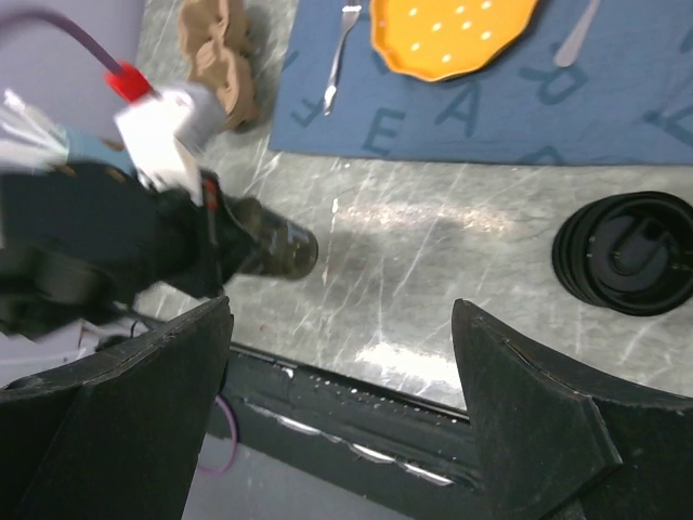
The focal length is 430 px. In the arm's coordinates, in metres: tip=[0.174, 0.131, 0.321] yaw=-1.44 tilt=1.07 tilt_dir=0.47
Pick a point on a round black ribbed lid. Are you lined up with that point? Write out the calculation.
Round black ribbed lid: at (626, 255)
Where the gripper would land if lowered vertically: (520, 303)
Gap right in the picture ≈ 0.091 m
Gap up in the picture ≈ 0.037 m
Picture right, in the arm's axes = (cos(yaw), sin(yaw)) = (cos(-1.44), sin(-1.44)) = (0.130, -0.991)
Picture up, in the arm's axes = (-sin(yaw), cos(yaw)) = (0.991, 0.130)
Move = gap right × picture right + gap up × picture up = 0.091 × (0.130, -0.991) + 0.037 × (0.991, 0.130) = (0.048, -0.085) m
Goal = tip + move = (0.174, 0.131) + (0.048, -0.085) = (0.222, 0.046) m
Length of the move = √(0.048² + (-0.085)²) = 0.098 m
Lined up (within 0.02 m)? 0.098 ≥ 0.02, so no
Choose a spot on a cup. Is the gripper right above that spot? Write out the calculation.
Cup: at (276, 247)
Where the gripper would land if lowered vertically: (520, 303)
Gap right in the picture ≈ -0.209 m
Gap up in the picture ≈ 0.055 m
Picture right, in the arm's axes = (cos(yaw), sin(yaw)) = (cos(-1.44), sin(-1.44)) = (0.130, -0.991)
Picture up, in the arm's axes = (-sin(yaw), cos(yaw)) = (0.991, 0.130)
Move = gap right × picture right + gap up × picture up = -0.209 × (0.130, -0.991) + 0.055 × (0.991, 0.130) = (0.027, 0.214) m
Goal = tip + move = (0.174, 0.131) + (0.027, 0.214) = (0.201, 0.345) m
Length of the move = √(0.027² + 0.214²) = 0.216 m
Lined up (within 0.02 m)? 0.216 ≥ 0.02, so no
